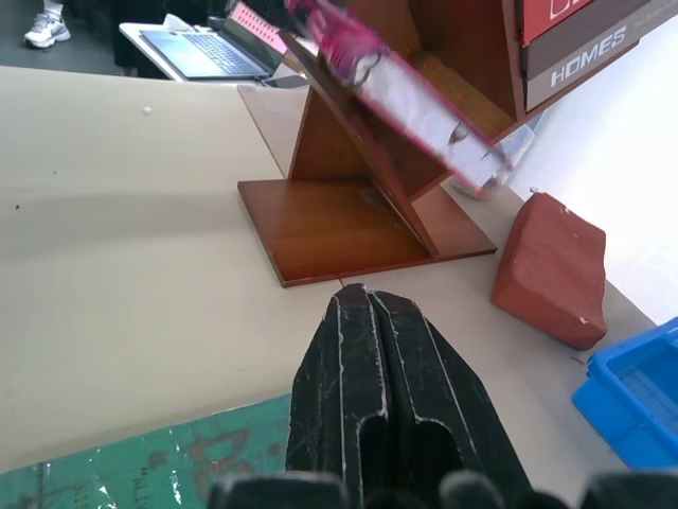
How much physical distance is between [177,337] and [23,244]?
0.145 meters

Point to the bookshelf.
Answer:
(356,226)

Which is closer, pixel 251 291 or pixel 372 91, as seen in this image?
pixel 372 91

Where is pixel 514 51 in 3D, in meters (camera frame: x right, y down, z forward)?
(0.125, -0.140, 0.285)

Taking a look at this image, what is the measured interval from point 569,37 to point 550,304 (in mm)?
243

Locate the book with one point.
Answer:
(402, 98)

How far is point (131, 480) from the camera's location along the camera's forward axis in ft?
0.702

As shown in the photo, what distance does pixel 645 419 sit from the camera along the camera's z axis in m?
0.319

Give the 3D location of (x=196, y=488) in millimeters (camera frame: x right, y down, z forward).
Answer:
(-73, 124, 220)

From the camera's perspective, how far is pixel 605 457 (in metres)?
0.341

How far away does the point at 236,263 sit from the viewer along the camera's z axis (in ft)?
1.222

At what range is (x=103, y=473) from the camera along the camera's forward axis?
213 millimetres

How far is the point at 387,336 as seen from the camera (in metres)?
0.072

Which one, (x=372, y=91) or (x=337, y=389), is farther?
(x=372, y=91)

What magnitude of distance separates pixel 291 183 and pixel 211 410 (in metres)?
0.272

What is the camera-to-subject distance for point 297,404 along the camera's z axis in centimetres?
6.4

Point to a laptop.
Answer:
[202, 48]

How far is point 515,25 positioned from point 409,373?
0.287 m

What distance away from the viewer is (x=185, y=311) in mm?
319
